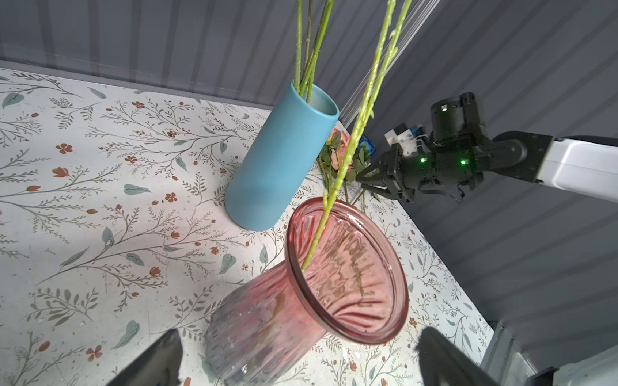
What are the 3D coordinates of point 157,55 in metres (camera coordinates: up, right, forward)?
(0.244, -0.290, 0.465)

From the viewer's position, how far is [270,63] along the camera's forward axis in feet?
1.977

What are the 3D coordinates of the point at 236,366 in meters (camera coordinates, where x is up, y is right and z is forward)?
(-0.153, -0.069, 0.224)

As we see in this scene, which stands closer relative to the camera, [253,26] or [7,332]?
[7,332]

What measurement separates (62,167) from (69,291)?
158 mm

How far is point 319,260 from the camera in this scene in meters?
0.204

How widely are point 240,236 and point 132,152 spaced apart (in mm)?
205

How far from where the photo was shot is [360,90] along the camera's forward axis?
0.826m

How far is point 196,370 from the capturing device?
0.256 meters

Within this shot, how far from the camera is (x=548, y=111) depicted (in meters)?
0.546

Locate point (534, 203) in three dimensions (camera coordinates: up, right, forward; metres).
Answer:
(-0.024, 0.507, 0.574)

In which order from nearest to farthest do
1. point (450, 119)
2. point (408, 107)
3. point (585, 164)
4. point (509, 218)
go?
point (585, 164), point (450, 119), point (509, 218), point (408, 107)

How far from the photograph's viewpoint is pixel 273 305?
18.8 centimetres

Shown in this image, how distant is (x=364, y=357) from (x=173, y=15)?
2.051 feet

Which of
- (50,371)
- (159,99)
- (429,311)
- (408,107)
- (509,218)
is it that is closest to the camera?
(50,371)

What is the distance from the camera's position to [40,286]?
0.229 m

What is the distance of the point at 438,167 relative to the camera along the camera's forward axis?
401 millimetres

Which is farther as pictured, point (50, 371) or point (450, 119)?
point (450, 119)

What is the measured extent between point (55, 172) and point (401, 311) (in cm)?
41.3

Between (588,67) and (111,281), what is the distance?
856 mm

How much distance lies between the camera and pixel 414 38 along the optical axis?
2.351 feet

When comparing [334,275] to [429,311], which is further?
[429,311]

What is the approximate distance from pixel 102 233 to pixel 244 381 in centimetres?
23.1
